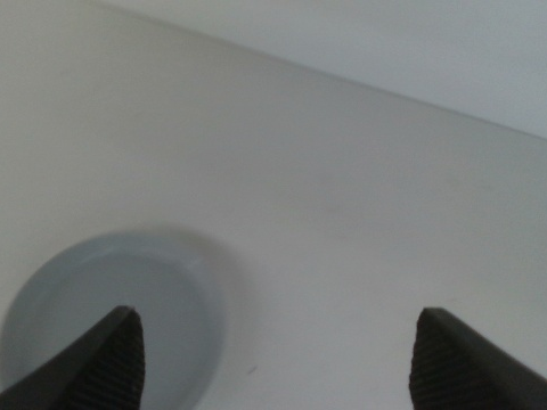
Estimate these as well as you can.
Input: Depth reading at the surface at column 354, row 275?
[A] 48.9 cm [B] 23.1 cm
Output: [A] 48.9 cm
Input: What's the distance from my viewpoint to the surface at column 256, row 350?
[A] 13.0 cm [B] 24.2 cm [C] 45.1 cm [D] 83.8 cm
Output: [C] 45.1 cm
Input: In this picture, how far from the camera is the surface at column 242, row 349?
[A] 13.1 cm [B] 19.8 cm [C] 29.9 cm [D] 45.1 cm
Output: [D] 45.1 cm
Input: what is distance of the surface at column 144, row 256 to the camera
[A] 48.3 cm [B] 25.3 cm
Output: [A] 48.3 cm
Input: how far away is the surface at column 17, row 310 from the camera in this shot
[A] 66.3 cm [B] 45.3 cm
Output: [B] 45.3 cm
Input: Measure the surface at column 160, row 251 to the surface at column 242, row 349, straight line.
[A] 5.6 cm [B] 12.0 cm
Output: [B] 12.0 cm
